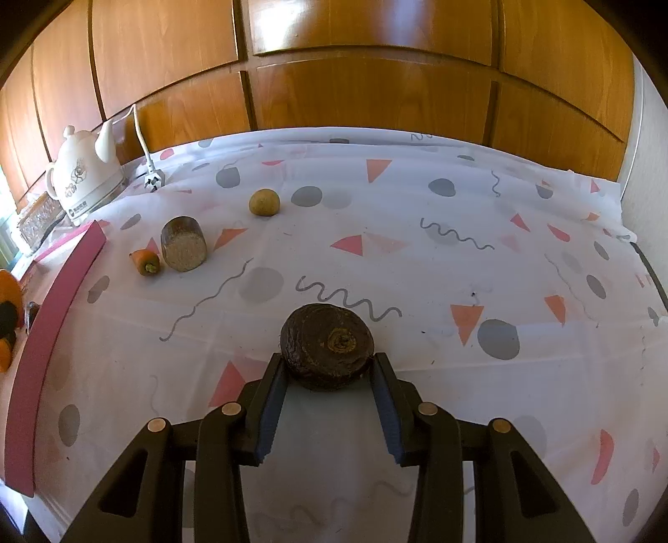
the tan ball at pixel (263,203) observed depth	8.2 inches.
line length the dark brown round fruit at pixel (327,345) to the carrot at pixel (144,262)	6.1 inches.
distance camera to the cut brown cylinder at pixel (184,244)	6.3 inches.
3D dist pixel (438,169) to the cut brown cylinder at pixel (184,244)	9.6 inches.
